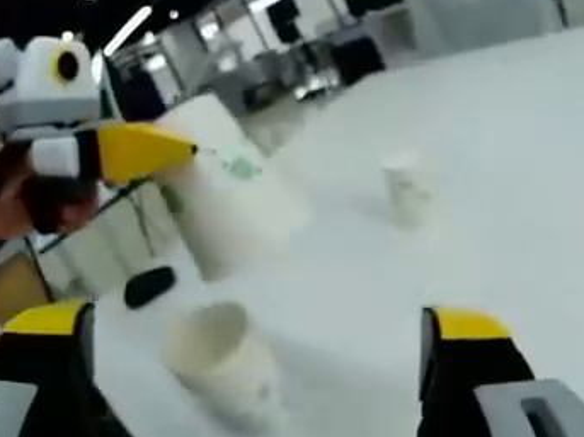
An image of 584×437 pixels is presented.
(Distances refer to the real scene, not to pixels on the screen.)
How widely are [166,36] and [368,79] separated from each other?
17.013ft

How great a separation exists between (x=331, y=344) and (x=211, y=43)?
19.190 feet

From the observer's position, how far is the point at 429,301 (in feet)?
1.046

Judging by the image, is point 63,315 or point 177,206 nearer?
point 63,315

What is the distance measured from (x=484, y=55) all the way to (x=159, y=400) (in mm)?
1084

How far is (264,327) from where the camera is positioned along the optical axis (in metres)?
0.386

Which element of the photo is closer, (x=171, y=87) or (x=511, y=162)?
(x=511, y=162)

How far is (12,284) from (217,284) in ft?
5.314

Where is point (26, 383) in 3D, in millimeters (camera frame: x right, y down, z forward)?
(-59, 42, 61)

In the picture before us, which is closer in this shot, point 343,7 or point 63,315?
point 63,315

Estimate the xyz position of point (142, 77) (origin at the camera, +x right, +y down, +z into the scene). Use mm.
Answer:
(-2491, -2306, 5319)

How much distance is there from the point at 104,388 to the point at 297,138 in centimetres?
75.1

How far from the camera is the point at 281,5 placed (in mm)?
4255

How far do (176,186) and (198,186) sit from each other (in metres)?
0.012

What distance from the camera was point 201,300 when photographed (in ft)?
1.566

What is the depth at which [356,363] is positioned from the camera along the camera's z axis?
0.298 metres

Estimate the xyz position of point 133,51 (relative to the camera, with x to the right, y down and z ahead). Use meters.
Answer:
(-2.634, -2.727, 5.145)

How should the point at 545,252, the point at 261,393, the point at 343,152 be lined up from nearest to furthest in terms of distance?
the point at 261,393, the point at 545,252, the point at 343,152

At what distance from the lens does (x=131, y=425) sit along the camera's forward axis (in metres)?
0.311

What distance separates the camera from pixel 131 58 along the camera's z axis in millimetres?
5192

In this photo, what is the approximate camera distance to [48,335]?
8.0 centimetres

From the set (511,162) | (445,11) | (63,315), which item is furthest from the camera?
(445,11)

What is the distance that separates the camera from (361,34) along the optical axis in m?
4.005
